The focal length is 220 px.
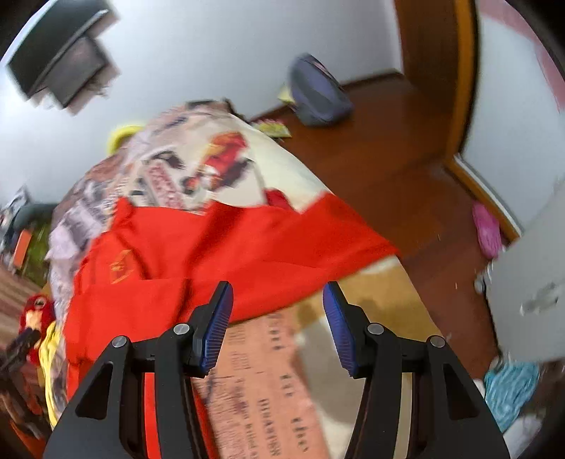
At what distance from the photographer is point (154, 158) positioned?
43.9 cm

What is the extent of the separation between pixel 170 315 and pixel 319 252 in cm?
18.5

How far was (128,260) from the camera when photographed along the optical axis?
11.13 inches

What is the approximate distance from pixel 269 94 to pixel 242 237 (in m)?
1.331

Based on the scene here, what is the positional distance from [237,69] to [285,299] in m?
1.362

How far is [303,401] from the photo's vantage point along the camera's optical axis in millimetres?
137

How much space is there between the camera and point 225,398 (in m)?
0.165

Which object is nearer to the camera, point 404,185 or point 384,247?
point 384,247

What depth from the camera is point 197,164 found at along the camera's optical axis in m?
0.420

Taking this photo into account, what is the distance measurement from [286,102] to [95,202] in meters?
1.169

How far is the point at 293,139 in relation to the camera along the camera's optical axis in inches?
47.61

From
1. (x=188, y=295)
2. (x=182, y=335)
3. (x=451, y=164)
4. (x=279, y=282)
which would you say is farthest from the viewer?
(x=451, y=164)

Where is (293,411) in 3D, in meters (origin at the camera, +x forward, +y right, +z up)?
(0.134, 0.015, -0.146)

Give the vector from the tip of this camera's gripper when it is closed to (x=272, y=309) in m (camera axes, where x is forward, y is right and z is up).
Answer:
(0.061, -0.004, -0.033)

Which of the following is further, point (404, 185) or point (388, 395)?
point (404, 185)

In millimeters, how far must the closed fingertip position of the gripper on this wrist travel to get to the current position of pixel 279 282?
75

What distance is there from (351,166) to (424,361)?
1.037 m

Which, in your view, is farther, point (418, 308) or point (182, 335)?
point (418, 308)

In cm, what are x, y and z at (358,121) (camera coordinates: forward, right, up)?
(112.3, 50.5, 67.8)

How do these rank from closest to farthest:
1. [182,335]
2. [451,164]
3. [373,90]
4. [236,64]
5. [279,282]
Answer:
1. [182,335]
2. [279,282]
3. [451,164]
4. [236,64]
5. [373,90]

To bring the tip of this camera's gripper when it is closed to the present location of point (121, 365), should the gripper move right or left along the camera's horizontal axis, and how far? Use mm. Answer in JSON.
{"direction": "left", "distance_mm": 53}

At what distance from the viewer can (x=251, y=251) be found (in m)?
0.238

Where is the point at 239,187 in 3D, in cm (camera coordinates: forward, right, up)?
(34.2, -5.8, 7.5)

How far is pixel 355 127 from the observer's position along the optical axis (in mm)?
1104

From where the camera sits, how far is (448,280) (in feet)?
1.907

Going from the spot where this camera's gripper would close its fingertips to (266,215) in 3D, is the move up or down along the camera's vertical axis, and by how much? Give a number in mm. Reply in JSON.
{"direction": "up", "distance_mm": 59}

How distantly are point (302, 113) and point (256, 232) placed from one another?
1167 mm
